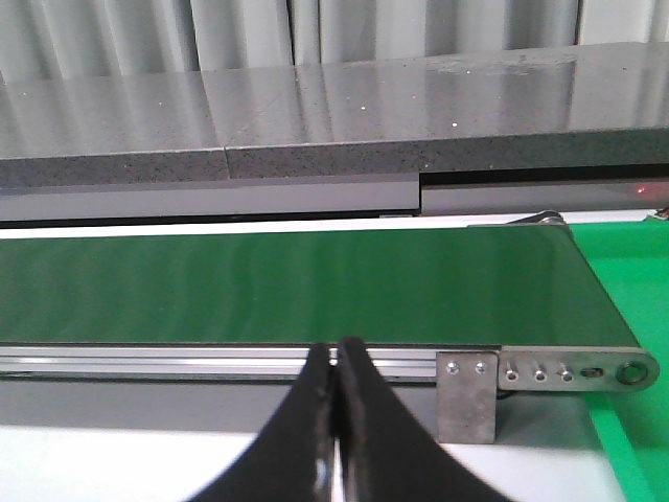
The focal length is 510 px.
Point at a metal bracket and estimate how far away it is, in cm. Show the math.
Pixel: (465, 373)
Endpoints: (437, 397), (496, 397)
Size in pixels = 496 − 437 = 59 px
Physical size ≈ 3.3 cm
Distance from the camera = focal length × physical size / size in pixels = 510 × 3.3 / 59 = 28.5 cm
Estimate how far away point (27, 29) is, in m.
1.224
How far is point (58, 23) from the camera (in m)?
1.169
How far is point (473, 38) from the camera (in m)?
1.106
